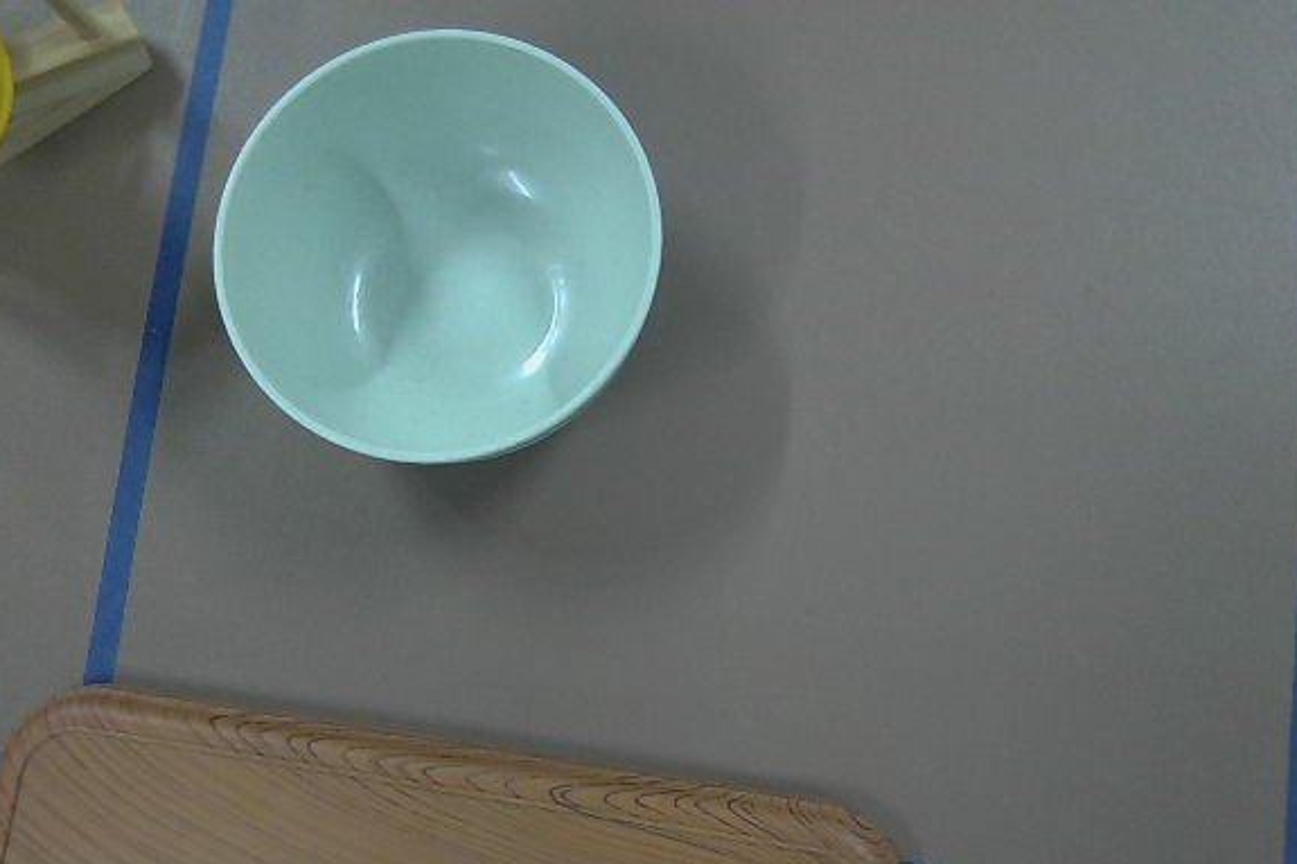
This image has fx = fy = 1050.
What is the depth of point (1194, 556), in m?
0.34
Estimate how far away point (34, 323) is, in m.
0.38
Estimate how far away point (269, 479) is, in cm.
36.4
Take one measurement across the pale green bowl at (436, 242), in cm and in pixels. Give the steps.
True span ≈ 13.5 cm
Edges: (213, 247), (662, 247)
Span in pixels = 662 - 213 = 449 px
